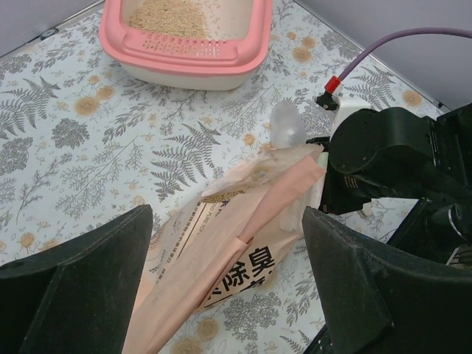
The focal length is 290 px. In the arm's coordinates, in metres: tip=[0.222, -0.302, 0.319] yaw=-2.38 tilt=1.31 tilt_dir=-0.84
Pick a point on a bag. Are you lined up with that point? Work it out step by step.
Bag: at (238, 246)
Spot straight below the gripper: (205, 277)
Error right in the image ≈ 0.009 m
Error up in the image ≈ -0.011 m, ignoring height (the point only appears above the landing spot because of the viewpoint)
Image right, in the arm's axes = (cos(yaw), sin(yaw)) = (cos(-2.38), sin(-2.38)) = (-0.724, -0.690)
Image up, in the arm's axes = (-sin(yaw), cos(yaw)) = (0.690, -0.724)
Move = error right * image right + error up * image up = 0.009 * (-0.724, -0.690) + (-0.011) * (0.690, -0.724) = (-0.014, 0.002) m
Goal = tip + move = (0.222, -0.302) + (-0.014, 0.002) = (0.208, -0.300) m
Distance to move = sqrt((-0.014)^2 + 0.002^2) = 0.014 m
Lined up (within 0.02 m)? 0.014 < 0.02, so yes
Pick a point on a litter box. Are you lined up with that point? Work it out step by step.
Litter box: at (217, 63)
Spot straight below the gripper: (205, 277)
Error right in the image ≈ 0.003 m
Error up in the image ≈ 0.308 m
Image right, in the arm's axes = (cos(yaw), sin(yaw)) = (cos(-2.38), sin(-2.38)) = (-0.724, -0.690)
Image up, in the arm's axes = (-sin(yaw), cos(yaw)) = (0.690, -0.724)
Move = error right * image right + error up * image up = 0.003 * (-0.724, -0.690) + 0.308 * (0.690, -0.724) = (0.210, -0.225) m
Goal = tip + move = (0.222, -0.302) + (0.210, -0.225) = (0.432, -0.527) m
Distance to move = sqrt(0.210^2 + (-0.225)^2) = 0.308 m
Lined up (within 0.02 m)? 0.308 >= 0.02, so no
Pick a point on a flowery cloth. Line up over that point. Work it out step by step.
Flowery cloth: at (99, 143)
Spot straight below the gripper: (205, 277)
Error right in the image ≈ -0.185 m
Error up in the image ≈ 0.208 m
Image right, in the arm's axes = (cos(yaw), sin(yaw)) = (cos(-2.38), sin(-2.38)) = (-0.724, -0.690)
Image up, in the arm's axes = (-sin(yaw), cos(yaw)) = (0.690, -0.724)
Move = error right * image right + error up * image up = -0.185 * (-0.724, -0.690) + 0.208 * (0.690, -0.724) = (0.277, -0.023) m
Goal = tip + move = (0.222, -0.302) + (0.277, -0.023) = (0.499, -0.325) m
Distance to move = sqrt(0.277^2 + (-0.023)^2) = 0.278 m
Lined up to begin with (within 0.02 m)? 0.278 >= 0.02, so no
